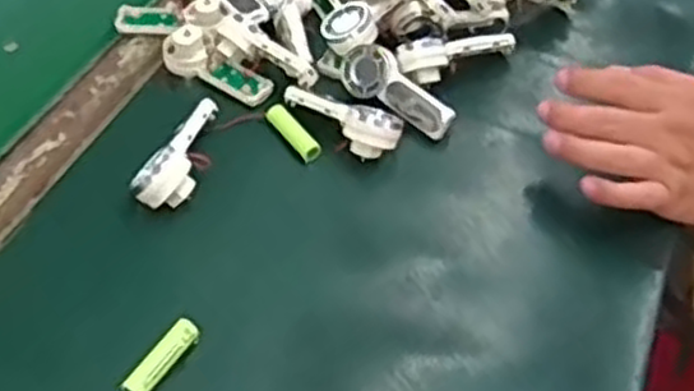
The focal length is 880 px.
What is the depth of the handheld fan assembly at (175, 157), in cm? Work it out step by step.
Edge pixels: (218, 108), (136, 201)
Real span ≈ 8.4 cm
Span in pixels = √((218 - 136)² + (201 - 108)²) = 124 px
Distance from the camera = focal length · real span / span in pixels = 880 · 8.4 / 124 = 59.6 cm
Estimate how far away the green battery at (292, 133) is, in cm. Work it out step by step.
Edge pixels: (268, 107), (316, 159)
Real span ≈ 4.9 cm
Span in pixels = √((316 - 268)² + (159 - 107)²) = 71 px
Distance from the camera = focal length · real span / span in pixels = 880 · 4.9 / 71 = 60.7 cm
